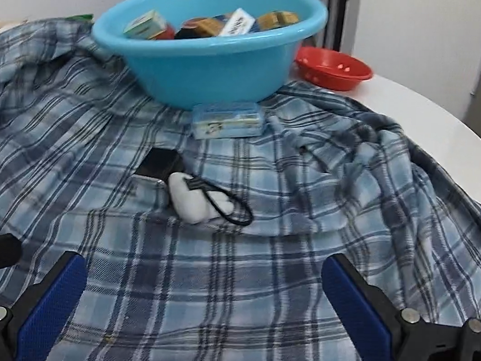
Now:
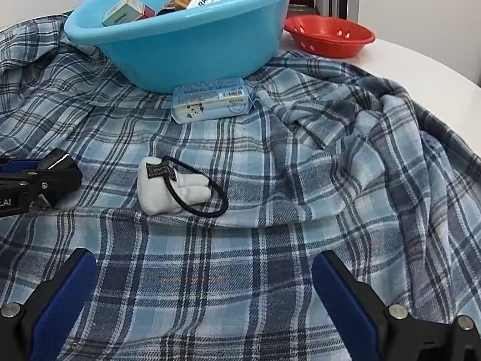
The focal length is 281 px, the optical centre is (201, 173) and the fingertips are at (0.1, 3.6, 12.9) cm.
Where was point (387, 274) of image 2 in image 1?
[382, 277]
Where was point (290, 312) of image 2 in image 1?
[304, 305]
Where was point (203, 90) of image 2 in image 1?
[222, 111]
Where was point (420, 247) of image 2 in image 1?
[408, 256]
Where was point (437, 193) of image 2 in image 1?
[422, 214]
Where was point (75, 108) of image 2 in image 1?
[95, 113]
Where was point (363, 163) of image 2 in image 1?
[363, 187]
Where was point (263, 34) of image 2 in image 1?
[278, 66]
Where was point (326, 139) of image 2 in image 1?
[330, 164]
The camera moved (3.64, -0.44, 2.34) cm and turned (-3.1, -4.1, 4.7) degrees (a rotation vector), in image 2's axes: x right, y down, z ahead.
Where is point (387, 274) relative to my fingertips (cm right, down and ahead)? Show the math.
Same point in image 1: (382, 277)
Lens distortion: too large to triangulate
Depth by eye: about 13.2 cm
Right of the camera: about 11.1 cm
Down from the camera: about 6.0 cm
Offset = (right, down, depth) - fingertips = (11.1, 6.0, 13.2) - (0.1, 3.6, 12.9) = (11.0, 2.4, 0.3) cm
Between the fingers? no
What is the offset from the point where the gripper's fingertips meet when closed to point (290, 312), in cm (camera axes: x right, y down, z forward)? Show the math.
Same point in image 1: (304, 305)
Lens distortion: too large to triangulate
Depth by eye: about 13.1 cm
Right of the camera: about 4.7 cm
Down from the camera: about 7.4 cm
Offset = (right, down, depth) - fingertips = (4.7, 7.4, 13.1) - (0.1, 3.6, 12.9) = (4.6, 3.8, 0.2) cm
Between the fingers? no
